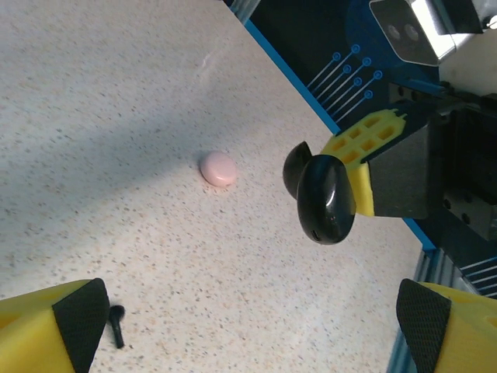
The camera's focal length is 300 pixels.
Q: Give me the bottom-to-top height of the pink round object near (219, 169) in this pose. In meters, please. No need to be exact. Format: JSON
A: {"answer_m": 0.02}
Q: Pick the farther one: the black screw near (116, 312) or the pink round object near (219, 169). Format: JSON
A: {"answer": "pink round object"}
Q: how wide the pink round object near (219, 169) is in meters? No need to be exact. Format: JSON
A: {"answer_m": 0.05}
